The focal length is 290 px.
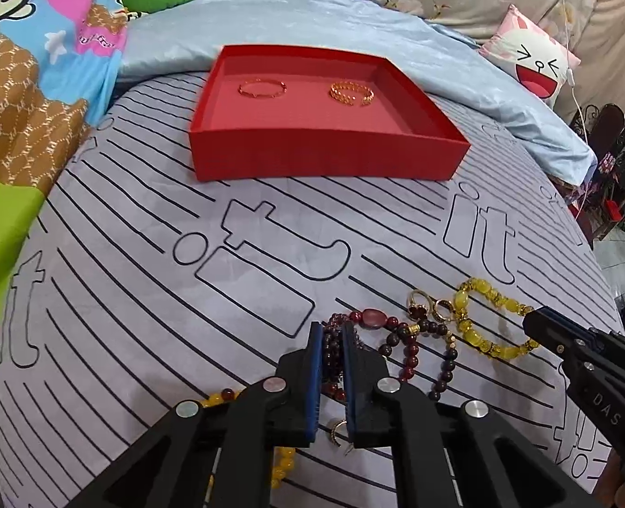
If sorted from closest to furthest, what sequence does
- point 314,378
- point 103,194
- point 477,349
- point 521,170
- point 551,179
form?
point 314,378 < point 477,349 < point 103,194 < point 521,170 < point 551,179

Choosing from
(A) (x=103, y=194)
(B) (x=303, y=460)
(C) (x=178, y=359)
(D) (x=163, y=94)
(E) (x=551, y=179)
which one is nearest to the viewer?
(B) (x=303, y=460)

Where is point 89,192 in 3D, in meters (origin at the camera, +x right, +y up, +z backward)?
(-0.202, 0.055, -0.194)

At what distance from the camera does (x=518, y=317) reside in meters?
0.188

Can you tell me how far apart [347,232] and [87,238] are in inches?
8.05

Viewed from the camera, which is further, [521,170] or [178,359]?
[521,170]

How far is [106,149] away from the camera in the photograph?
227mm

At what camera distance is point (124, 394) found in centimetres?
12.4

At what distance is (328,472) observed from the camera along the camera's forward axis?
0.392 feet

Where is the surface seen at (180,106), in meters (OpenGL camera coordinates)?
(-0.160, 0.175, -0.282)

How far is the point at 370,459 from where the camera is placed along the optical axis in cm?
12.5

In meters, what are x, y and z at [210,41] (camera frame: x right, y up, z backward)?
(-0.165, 0.329, -0.332)

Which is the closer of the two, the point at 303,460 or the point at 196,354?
the point at 303,460

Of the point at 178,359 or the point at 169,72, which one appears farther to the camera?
the point at 169,72

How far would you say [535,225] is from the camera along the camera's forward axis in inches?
10.08

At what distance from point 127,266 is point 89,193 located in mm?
100

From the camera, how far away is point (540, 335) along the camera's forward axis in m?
0.136

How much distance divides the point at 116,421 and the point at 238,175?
197mm

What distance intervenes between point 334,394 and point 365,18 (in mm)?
952

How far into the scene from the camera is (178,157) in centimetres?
23.1

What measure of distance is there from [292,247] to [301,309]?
0.044 metres

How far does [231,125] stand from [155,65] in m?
0.209

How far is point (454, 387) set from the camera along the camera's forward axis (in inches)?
6.02
